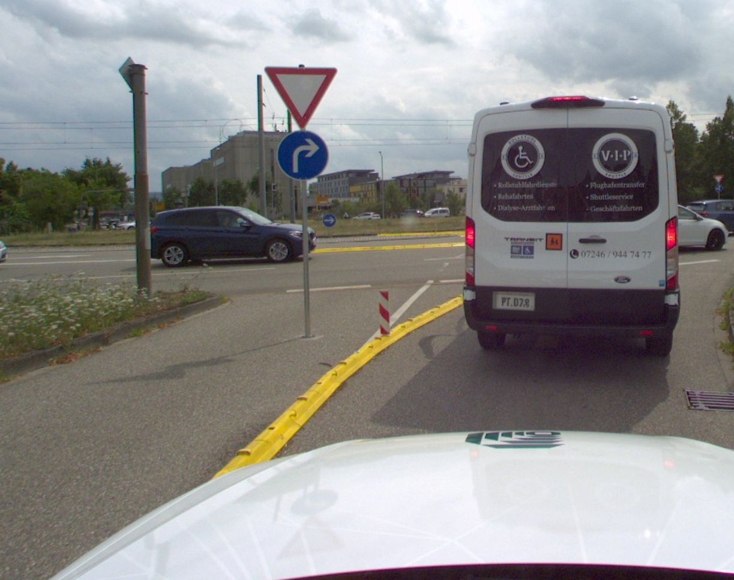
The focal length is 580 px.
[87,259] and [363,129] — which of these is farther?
[87,259]

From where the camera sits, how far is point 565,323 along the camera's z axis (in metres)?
4.97

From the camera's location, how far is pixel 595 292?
481cm

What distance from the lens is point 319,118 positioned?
295 inches

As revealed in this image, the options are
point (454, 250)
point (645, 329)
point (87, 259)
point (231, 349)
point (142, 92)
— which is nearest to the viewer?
point (645, 329)

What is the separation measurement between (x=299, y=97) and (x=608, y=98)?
12.5ft

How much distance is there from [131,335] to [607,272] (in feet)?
19.4

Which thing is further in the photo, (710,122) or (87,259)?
(710,122)

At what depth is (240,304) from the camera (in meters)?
10.3

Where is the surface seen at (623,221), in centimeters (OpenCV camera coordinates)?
(222, -56, 469)

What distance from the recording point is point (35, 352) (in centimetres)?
689

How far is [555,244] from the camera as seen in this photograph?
4.89m

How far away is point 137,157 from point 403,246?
36.0 ft

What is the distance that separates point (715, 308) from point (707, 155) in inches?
2265

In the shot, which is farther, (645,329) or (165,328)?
(165,328)

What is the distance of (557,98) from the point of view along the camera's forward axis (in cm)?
480

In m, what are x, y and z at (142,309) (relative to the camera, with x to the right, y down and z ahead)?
(-2.84, 0.19, 8.79)

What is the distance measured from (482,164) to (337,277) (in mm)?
8217

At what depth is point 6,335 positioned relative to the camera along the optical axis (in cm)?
706

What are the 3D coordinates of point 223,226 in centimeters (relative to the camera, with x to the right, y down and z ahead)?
(-356, -173, 1656)

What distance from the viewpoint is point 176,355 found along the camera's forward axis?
692cm

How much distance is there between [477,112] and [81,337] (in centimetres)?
508

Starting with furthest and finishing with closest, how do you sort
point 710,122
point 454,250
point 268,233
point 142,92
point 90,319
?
point 710,122
point 454,250
point 268,233
point 142,92
point 90,319
